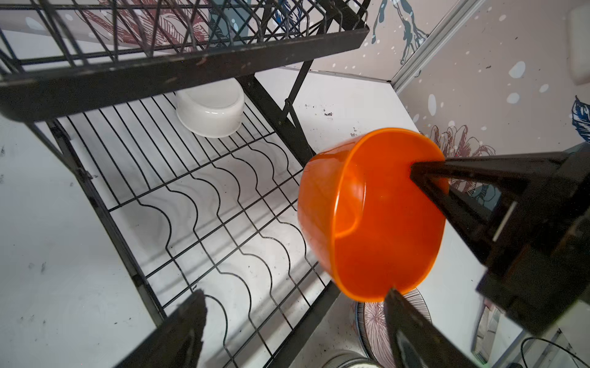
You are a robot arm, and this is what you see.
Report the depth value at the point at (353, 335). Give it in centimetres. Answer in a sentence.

The range from the camera to the point at (353, 335) is 31.2 centimetres.

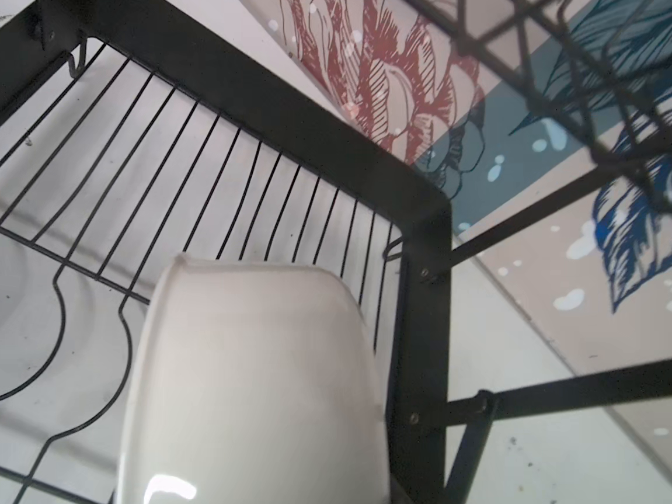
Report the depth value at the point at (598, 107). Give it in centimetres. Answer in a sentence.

The range from the camera to the point at (598, 107) is 36.4 centimetres.

